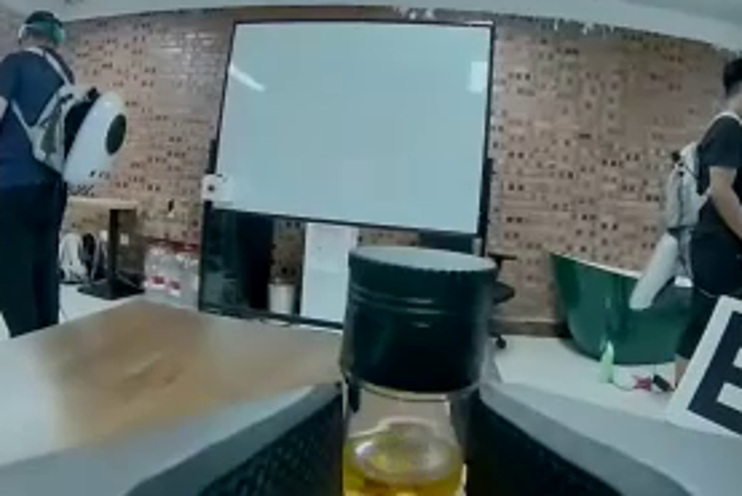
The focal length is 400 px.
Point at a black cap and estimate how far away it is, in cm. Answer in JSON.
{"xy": [416, 331], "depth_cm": 8.0}
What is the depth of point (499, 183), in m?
3.003
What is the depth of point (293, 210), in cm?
170.3
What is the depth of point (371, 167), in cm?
167.8
